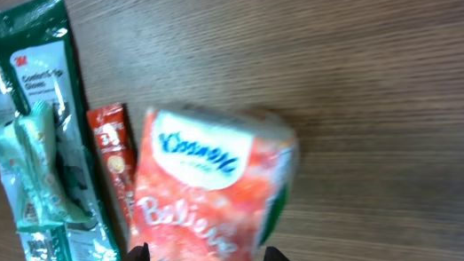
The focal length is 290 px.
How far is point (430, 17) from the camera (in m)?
0.152
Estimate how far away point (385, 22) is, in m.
0.160
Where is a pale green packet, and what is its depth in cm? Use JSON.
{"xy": [19, 138], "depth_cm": 24.6}
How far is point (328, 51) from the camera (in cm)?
17.4
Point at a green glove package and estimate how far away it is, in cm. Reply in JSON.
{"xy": [18, 39], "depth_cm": 26.1}
